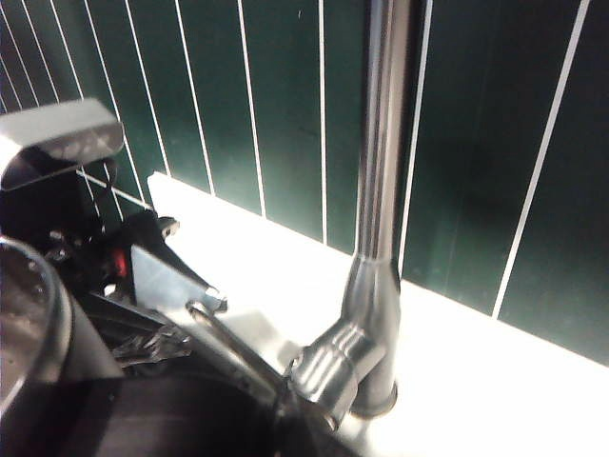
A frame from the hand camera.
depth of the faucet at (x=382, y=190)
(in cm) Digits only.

23.2

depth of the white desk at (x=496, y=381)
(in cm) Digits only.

33.7

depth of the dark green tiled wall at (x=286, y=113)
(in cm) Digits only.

34.6

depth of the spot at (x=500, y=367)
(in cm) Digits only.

32.8

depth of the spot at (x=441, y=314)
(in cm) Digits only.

34.3

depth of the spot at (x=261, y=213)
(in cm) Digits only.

43.2

